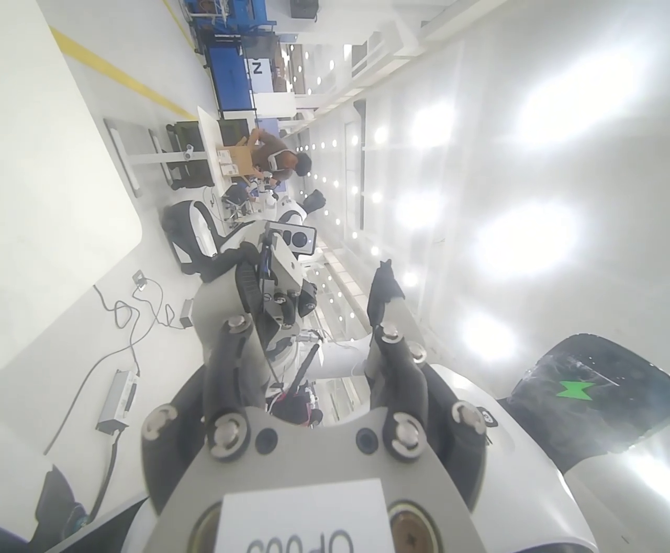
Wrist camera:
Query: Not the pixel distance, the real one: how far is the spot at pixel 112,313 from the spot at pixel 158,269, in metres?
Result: 0.670 m
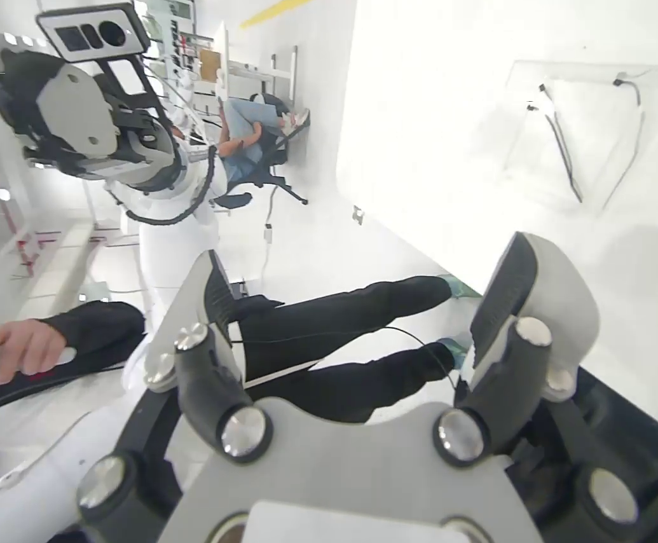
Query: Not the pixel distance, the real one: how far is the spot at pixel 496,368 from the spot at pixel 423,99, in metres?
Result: 0.345 m
